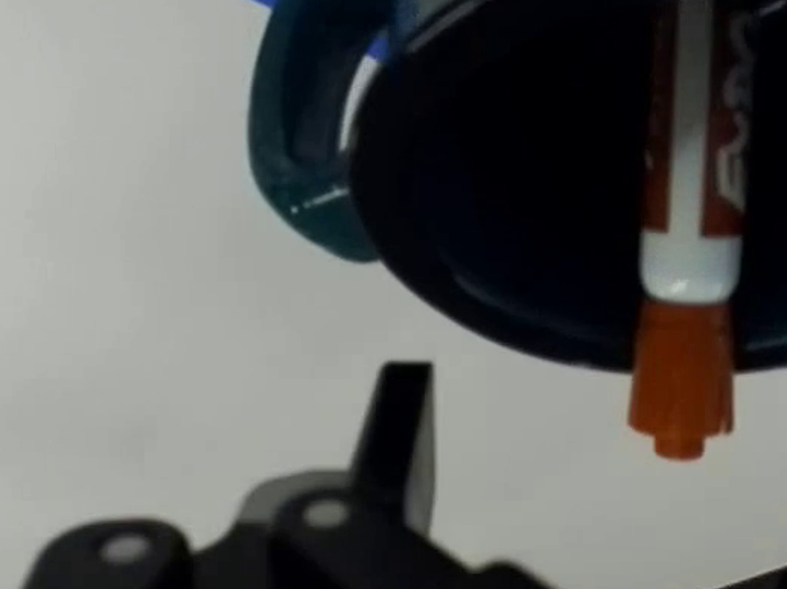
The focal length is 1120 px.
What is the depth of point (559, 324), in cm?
20.1
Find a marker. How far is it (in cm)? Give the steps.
Position in the image: (702, 31)
Edges: (643, 224), (742, 230)
Size in the image = √((742 - 643)² + (230 - 224)²) = 99 px
Real size ≈ 1.6 cm
Distance = focal length · real size / size in the image = 1120 · 1.6 / 99 = 18.1 cm
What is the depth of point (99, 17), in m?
0.27
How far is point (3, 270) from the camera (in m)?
0.38
